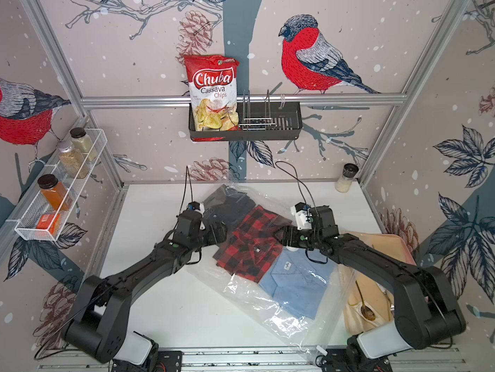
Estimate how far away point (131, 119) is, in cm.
105.1
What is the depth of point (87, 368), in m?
0.76
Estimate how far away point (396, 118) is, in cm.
99.7
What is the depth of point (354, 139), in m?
1.14
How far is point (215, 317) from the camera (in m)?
0.84
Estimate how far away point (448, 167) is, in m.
0.79
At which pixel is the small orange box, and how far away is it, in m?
(46, 222), 0.682 m
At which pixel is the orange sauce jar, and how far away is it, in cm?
(52, 190), 67.0 cm
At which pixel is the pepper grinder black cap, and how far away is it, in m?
(349, 171), 1.116 m
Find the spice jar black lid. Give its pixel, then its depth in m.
(77, 133), 0.817 m
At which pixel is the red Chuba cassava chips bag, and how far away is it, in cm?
(212, 80), 83.1 cm
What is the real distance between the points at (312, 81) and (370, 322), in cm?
84.8
